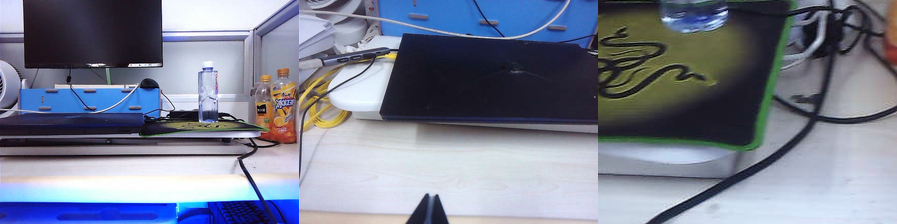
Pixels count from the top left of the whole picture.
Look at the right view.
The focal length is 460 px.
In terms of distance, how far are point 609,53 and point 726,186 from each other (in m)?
0.15

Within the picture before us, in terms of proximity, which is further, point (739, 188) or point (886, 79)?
point (886, 79)

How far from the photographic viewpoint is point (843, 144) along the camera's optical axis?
0.38 meters

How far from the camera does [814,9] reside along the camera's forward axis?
0.47 m

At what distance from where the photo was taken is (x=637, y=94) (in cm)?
33.4

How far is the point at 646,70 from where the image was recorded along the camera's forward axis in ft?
1.20

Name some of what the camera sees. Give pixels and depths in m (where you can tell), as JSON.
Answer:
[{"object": "black cable", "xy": [659, 218]}, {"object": "mouse mat", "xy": [611, 67], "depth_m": 0.372}]

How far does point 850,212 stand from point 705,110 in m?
0.12

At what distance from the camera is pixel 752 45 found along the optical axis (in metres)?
0.39

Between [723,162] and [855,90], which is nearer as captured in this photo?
[723,162]

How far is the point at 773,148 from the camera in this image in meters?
0.38

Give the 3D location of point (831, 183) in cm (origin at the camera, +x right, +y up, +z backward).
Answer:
(6.2, -5.3, -33.7)

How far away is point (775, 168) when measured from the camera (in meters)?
0.36

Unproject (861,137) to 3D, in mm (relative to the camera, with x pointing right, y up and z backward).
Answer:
(95, -21, -383)

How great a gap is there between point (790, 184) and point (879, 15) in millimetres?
322

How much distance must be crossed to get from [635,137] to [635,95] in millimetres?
50

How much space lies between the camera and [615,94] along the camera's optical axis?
13.25 inches
